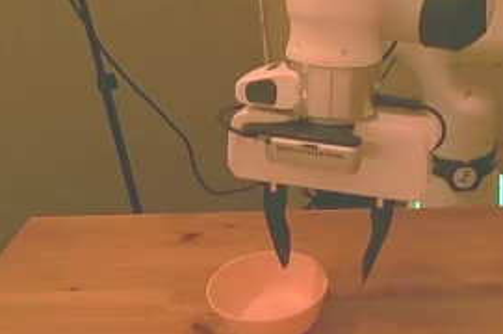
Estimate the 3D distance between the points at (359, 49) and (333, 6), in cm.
4.4
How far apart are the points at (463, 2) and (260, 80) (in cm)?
19.4
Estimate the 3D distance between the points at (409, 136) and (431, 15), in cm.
11.1
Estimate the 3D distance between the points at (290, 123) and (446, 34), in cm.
16.5
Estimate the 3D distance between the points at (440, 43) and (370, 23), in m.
0.09
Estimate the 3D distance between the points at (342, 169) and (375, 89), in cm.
8.2
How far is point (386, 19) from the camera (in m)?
0.68
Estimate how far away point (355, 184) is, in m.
0.70
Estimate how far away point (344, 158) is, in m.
0.69
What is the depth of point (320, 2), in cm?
60.7
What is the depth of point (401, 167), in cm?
68.3
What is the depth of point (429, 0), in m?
0.66
